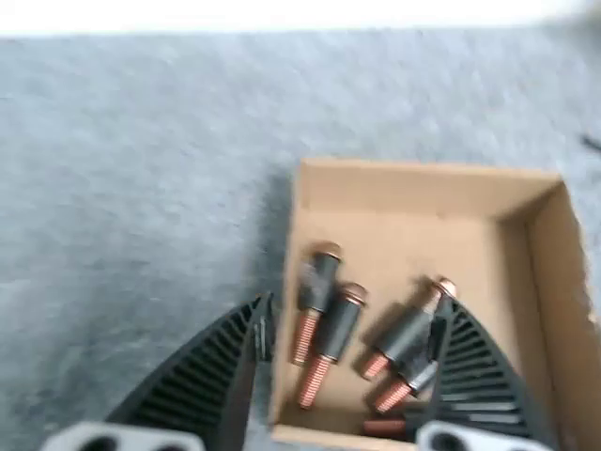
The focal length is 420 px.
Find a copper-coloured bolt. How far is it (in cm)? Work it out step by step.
Pixel: (322, 362)
Opposite edges: (301, 406), (325, 356)
Size in pixels = sqrt((325 - 301)^2 + (406 - 356)^2) = 55 px
Real size ≈ 2.8 cm
Distance from the camera = focal length * real size / size in pixels = 420 * 2.8 / 55 = 21.4 cm
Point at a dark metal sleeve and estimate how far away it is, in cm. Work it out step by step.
Pixel: (320, 277)
Opposite edges: (310, 307), (328, 254)
Size in pixels = sqrt((328 - 310)^2 + (307 - 254)^2) = 56 px
Real size ≈ 3.2 cm
Distance from the camera = focal length * real size / size in pixels = 420 * 3.2 / 56 = 24.0 cm
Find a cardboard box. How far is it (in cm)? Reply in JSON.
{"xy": [493, 229], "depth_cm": 27.4}
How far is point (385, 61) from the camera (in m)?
0.349
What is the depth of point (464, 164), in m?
0.301
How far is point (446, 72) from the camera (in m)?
0.342
